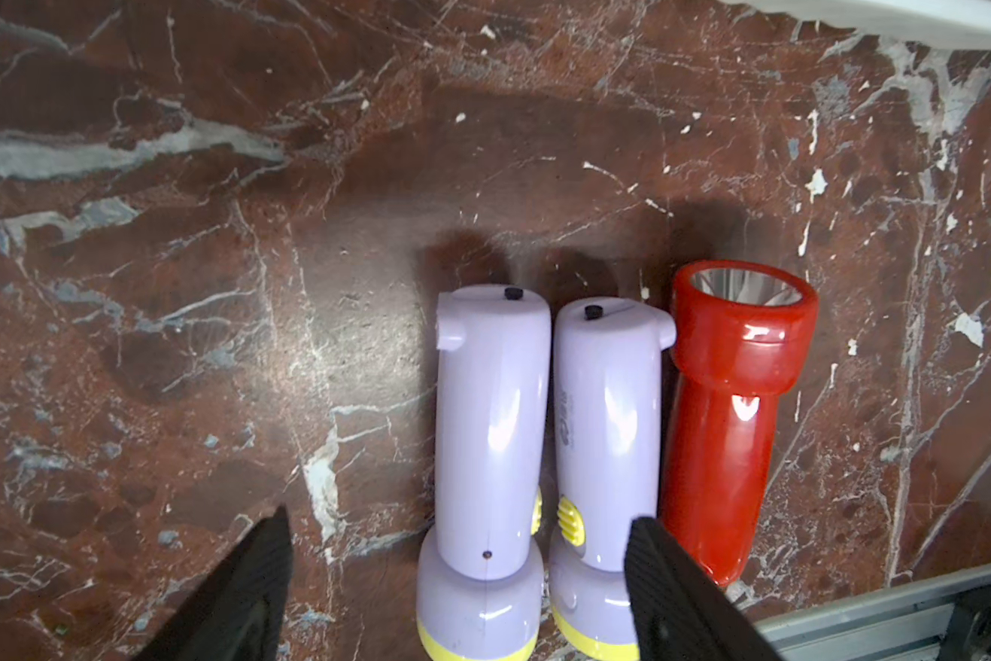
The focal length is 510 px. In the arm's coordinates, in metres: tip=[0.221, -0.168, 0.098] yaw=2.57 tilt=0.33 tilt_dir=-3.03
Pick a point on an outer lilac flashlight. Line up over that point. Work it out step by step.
Outer lilac flashlight: at (492, 434)
Going straight down, the gripper lands at: (391, 342)
Offset right in the image ≈ 0.027 m
Offset up in the image ≈ -0.017 m
Image right, in the arm's axes = (cos(yaw), sin(yaw)) = (cos(2.57), sin(2.57)) = (-0.841, 0.541)
Image up, in the arm's axes = (-sin(yaw), cos(yaw)) = (-0.541, -0.841)
Move = offset right * image right + offset up * image up = 0.027 * (-0.841, 0.541) + (-0.017) * (-0.541, -0.841) = (-0.014, 0.029) m
Target = tip + move = (0.221, -0.168) + (-0.014, 0.029) = (0.207, -0.139) m
Distance to move = sqrt((-0.014)^2 + 0.029^2) = 0.032 m
Lined up before the move (within 0.02 m)? 0.032 >= 0.02, so no
